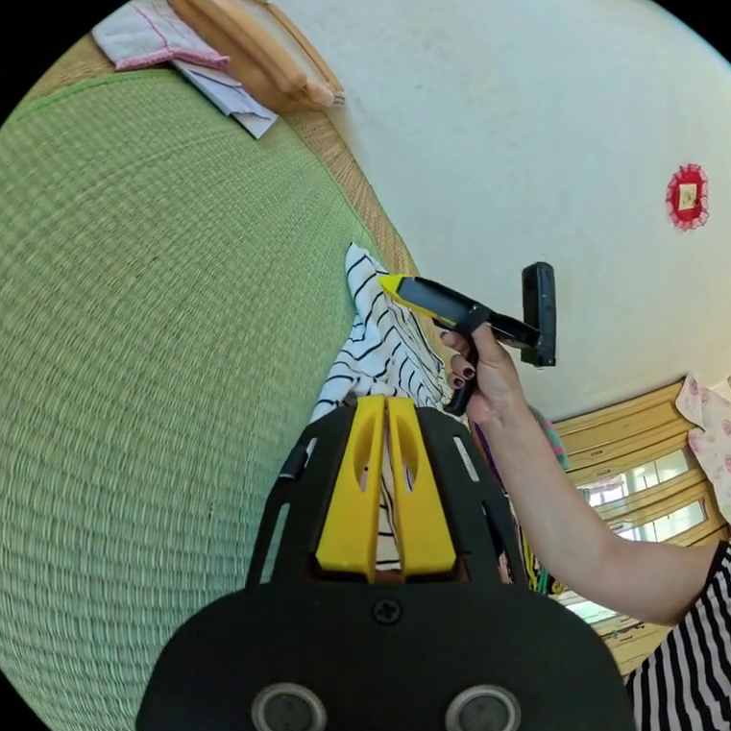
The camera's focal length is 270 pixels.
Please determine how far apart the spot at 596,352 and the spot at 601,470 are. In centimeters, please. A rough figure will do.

113 cm

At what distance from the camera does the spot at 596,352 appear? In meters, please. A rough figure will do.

1.42 m

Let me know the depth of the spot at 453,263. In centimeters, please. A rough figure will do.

106 cm

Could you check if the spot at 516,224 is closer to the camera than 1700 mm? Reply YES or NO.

YES

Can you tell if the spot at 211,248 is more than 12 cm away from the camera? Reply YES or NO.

YES

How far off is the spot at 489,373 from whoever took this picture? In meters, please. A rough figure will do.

0.26 m

